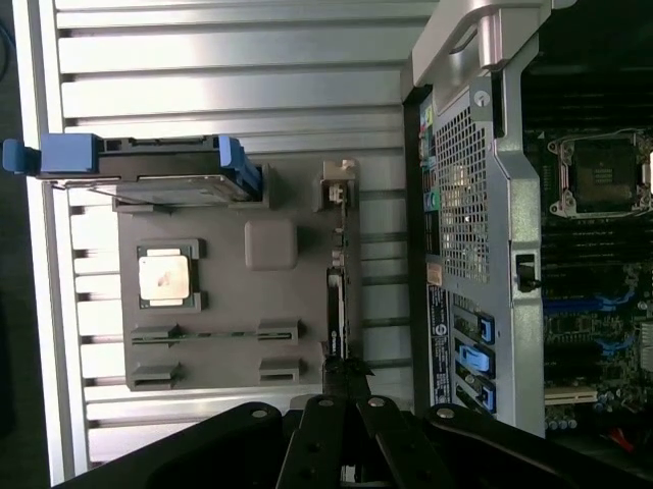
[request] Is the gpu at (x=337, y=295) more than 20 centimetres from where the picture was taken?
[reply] Yes
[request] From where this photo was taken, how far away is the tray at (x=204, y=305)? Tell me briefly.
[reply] Maybe 36.2 centimetres.
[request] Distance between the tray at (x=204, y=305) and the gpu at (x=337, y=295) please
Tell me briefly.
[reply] Roughly 13.7 centimetres.
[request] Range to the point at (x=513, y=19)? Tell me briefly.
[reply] 20.6 centimetres.
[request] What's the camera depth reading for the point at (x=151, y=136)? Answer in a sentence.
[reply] That's 36.6 centimetres.
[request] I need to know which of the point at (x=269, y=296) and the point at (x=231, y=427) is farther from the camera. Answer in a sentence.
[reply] I think the point at (x=269, y=296).
